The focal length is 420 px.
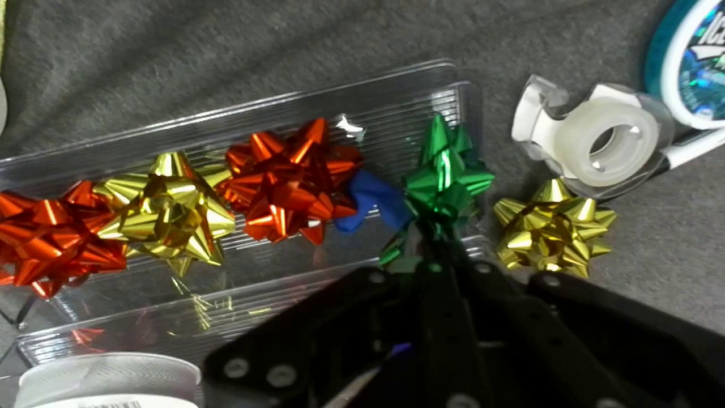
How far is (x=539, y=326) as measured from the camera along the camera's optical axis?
93 mm

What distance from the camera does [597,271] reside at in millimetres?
284

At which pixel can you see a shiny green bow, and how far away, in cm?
(445, 175), 15.6 cm

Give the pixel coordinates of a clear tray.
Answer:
[282,102]

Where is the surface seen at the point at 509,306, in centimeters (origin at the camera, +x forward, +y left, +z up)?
(10.0, -3.5, -2.4)

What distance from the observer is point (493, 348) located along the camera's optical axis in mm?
96

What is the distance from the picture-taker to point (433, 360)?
0.262 feet

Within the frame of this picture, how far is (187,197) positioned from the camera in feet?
0.64

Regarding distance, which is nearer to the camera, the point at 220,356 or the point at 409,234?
the point at 220,356

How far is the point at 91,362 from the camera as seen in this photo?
7.36 inches

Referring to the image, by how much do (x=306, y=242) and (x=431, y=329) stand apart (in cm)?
15.7

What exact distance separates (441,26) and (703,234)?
9.11 inches

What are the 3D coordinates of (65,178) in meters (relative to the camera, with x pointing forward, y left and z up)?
(0.209, 0.149, 0.014)

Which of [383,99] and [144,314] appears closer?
[383,99]

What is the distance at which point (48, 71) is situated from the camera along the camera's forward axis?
0.612ft

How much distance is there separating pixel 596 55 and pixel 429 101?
0.09m

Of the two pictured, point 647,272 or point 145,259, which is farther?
point 647,272

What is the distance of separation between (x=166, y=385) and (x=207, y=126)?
124 millimetres

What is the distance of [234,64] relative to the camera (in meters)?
0.19

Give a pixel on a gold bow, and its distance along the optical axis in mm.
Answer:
[552,230], 227 mm
